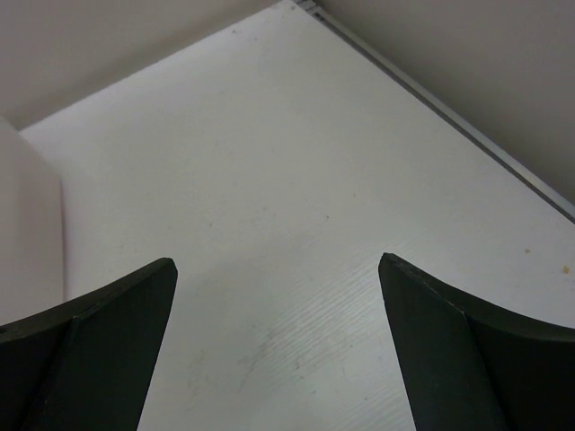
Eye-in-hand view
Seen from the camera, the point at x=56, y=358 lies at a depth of 74 mm.
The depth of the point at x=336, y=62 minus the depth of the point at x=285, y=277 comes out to 145 mm.
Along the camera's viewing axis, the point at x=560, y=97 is 323 mm out.
